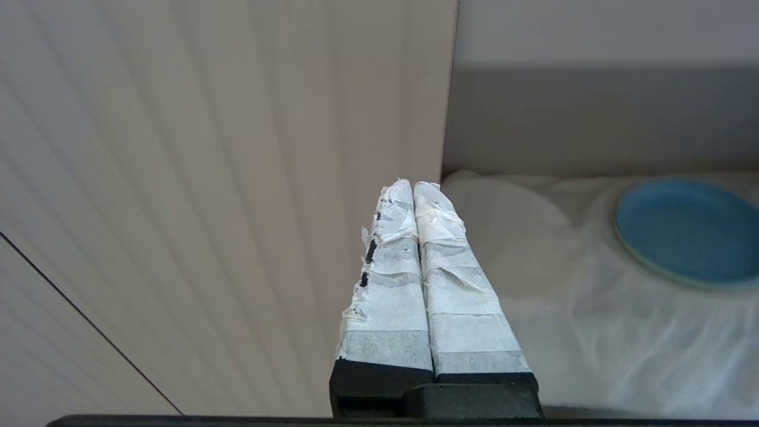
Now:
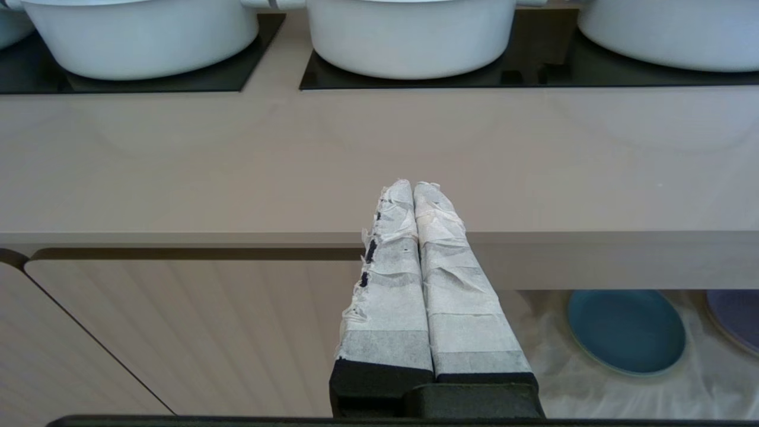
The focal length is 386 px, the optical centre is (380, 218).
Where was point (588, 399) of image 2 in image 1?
[653, 319]
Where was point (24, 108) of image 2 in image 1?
out of view
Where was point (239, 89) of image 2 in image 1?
out of view
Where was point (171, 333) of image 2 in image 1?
[52, 166]
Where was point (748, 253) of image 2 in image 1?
out of view
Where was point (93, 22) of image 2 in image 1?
out of view
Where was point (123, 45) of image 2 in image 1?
out of view
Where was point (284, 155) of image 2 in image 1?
out of view
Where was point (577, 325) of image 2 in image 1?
[630, 234]
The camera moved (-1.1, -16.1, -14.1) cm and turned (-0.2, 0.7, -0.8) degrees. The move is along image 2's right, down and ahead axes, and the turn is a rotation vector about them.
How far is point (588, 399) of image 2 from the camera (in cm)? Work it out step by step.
Match in image 1: (653, 319)
Lens distortion: small
Without the rotation = (653, 319) rotated by (0.2, -0.7, 0.8) degrees = (644, 320)
Shift in y = 320 - 399 = -79 px
Pixels from centre = 320 - 218 = 102 px
Depth = (focal length * move down - pixels from centre * move ahead) / shift = (386 * (-16.1) - 102 * (-14.1)) / (-79) = (-6214.6 - (-1438.2)) / (-79) = -4776.4 / (-79) = 60.5 cm
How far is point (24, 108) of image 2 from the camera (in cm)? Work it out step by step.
Match in image 1: out of view, so can't triangulate
Depth by eye ~ 45.2 cm
